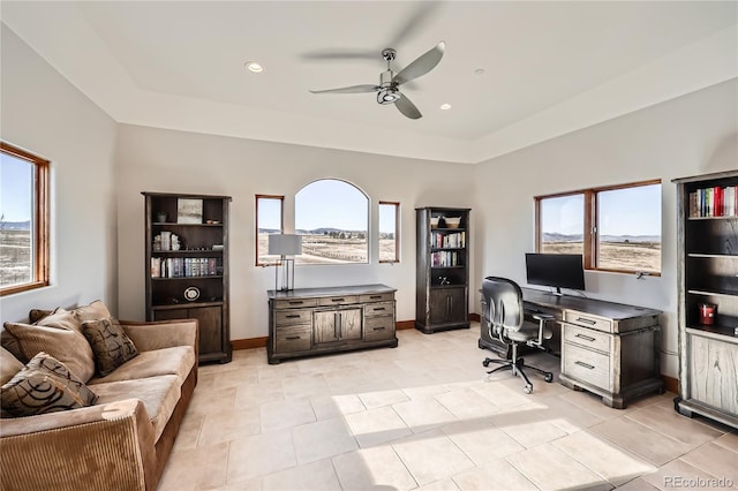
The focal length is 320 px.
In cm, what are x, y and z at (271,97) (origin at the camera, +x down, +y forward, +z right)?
(-179, 385, -117)

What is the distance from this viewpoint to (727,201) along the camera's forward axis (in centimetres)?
247

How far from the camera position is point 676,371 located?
9.95ft

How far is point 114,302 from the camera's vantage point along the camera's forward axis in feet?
12.1

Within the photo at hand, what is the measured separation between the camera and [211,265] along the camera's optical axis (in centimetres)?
388

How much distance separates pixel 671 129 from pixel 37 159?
18.0 feet

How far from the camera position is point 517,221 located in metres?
4.83

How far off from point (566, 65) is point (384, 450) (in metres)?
3.78

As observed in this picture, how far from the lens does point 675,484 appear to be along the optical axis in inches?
73.8

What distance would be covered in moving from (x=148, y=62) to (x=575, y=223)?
5.11 meters

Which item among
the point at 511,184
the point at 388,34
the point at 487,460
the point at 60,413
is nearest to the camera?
the point at 60,413

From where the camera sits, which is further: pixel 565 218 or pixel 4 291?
pixel 565 218

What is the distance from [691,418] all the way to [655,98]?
9.62 feet

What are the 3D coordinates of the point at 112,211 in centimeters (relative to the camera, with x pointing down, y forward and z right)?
(-38, 361, -289)

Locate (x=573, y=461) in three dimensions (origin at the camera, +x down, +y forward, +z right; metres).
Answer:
(1.40, 2.07, 1.33)

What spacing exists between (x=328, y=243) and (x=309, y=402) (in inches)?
91.7

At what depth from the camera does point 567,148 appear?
4.07 metres

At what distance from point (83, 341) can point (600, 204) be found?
16.9 feet

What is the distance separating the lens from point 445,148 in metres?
5.36

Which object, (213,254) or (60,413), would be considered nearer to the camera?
(60,413)

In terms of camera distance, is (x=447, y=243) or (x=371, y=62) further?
(x=447, y=243)

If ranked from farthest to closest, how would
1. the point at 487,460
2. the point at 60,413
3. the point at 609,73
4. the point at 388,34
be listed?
the point at 609,73 > the point at 388,34 > the point at 487,460 > the point at 60,413

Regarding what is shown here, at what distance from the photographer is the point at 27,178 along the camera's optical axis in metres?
2.40
